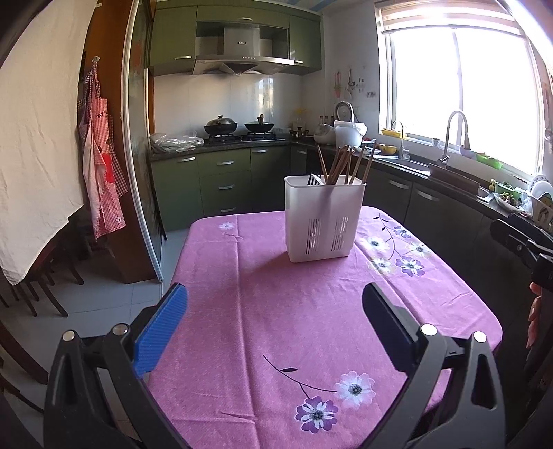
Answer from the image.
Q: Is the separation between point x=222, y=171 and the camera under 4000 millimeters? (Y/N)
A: Y.
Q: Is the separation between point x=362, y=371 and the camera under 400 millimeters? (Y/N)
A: Y.
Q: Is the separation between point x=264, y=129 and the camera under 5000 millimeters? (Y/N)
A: Y.
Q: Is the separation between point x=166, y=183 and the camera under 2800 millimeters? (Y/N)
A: Y.
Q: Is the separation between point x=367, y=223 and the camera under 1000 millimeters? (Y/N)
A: Y.
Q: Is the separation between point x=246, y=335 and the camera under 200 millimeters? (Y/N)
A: N.
